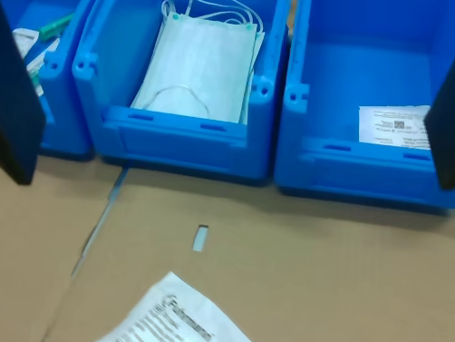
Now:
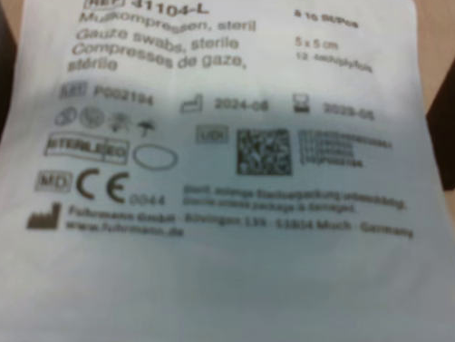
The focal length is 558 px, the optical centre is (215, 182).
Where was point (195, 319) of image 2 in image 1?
out of view
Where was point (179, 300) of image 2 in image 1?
out of view
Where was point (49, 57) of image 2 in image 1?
[108, 341]
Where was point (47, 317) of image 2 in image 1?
out of view
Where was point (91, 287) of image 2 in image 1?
out of view
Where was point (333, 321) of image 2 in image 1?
out of view
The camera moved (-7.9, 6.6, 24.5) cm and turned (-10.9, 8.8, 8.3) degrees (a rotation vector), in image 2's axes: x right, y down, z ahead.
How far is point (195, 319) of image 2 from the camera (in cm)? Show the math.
In image 1: out of view, so can't triangulate
Depth ≈ 8.0 cm
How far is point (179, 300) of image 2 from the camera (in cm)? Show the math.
In image 1: out of view, so can't triangulate
Depth ≈ 8.1 cm
